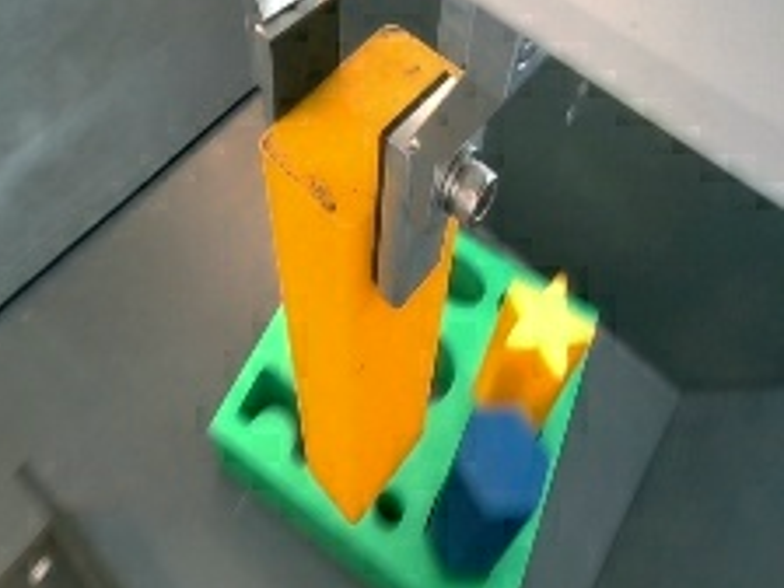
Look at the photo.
1. What's the span of the blue block along its longest direction?
9.5 centimeters.
2. Give me the depth of the blue block.
28.5 centimeters.
